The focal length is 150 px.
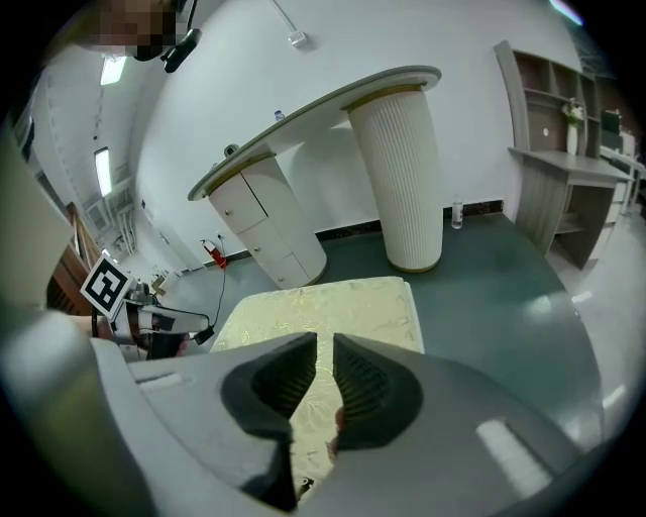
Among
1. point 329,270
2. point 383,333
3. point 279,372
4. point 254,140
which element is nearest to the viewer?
point 279,372

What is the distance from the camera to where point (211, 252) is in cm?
182.0

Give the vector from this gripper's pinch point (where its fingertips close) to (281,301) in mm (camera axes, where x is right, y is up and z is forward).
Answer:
(-68, -24, 152)

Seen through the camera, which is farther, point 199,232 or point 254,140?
point 199,232

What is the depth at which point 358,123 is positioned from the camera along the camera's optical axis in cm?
40.1

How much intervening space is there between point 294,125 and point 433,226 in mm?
630

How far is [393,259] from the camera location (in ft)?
2.423

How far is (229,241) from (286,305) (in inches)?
73.12

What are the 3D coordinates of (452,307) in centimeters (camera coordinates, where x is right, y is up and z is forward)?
(52.0, -20.1, 49.2)

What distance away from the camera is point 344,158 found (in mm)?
831

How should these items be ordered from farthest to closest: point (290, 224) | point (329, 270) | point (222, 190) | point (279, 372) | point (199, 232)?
point (199, 232), point (329, 270), point (290, 224), point (222, 190), point (279, 372)

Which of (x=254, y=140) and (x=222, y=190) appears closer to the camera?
(x=254, y=140)

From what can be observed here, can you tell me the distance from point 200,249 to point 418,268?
284.9 centimetres

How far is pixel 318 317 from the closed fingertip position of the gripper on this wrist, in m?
0.101

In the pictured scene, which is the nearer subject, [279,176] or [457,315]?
[457,315]

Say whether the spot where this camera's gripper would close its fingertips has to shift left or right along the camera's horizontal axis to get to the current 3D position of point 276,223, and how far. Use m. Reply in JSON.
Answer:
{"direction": "left", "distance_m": 0.220}

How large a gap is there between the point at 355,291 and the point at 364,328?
0.190 ft

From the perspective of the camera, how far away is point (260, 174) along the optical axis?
59.4cm

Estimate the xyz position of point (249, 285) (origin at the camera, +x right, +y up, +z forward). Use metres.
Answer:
(-0.701, -0.263, 1.357)

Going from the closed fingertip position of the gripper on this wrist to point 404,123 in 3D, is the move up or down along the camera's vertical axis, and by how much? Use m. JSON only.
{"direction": "up", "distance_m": 0.442}

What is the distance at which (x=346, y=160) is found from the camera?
32.92 inches

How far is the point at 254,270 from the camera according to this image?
1524 mm

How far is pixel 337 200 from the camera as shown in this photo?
3.375ft

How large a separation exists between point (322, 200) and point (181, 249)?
3.088m

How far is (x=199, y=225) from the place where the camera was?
169.3cm

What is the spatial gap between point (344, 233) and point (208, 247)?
1.825 m

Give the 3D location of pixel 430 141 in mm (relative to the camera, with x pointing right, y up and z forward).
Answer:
(335, 363, 351)
